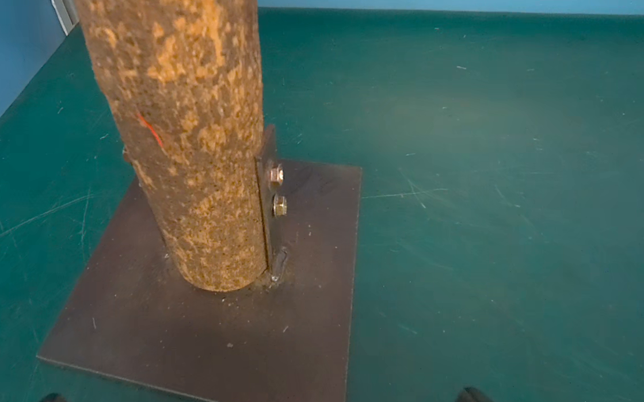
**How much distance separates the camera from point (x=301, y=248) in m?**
The z-distance from the camera to point (x=301, y=248) is 0.204 m.

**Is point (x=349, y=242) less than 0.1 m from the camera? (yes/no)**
No.

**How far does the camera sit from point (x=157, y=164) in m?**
From the lens, point (x=157, y=164) is about 0.112 m away.

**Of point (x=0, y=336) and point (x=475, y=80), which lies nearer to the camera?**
Checking point (x=0, y=336) against point (x=475, y=80), the one with less depth is point (x=0, y=336).

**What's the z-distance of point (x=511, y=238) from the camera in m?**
From where the picture was taken, point (x=511, y=238) is about 0.218 m away.

